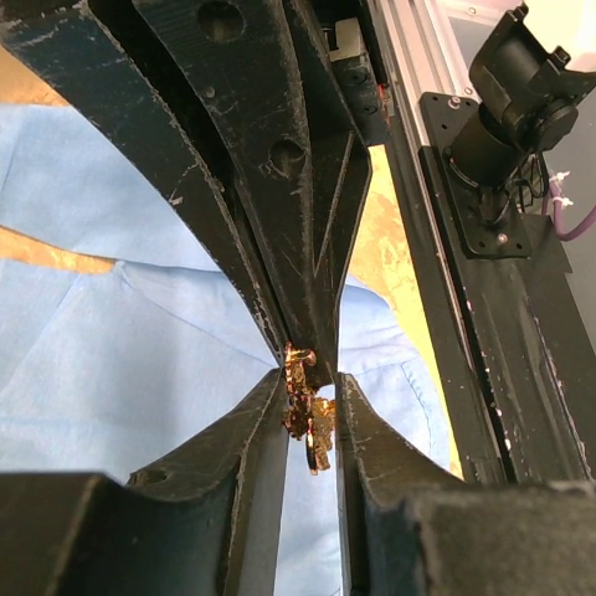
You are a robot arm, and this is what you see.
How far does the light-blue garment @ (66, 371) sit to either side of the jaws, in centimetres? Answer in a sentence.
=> Seen from the wrist camera, the light-blue garment @ (66, 371) is offset from the fingertips by 15.2 centimetres left.
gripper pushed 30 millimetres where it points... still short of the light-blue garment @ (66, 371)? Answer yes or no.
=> yes
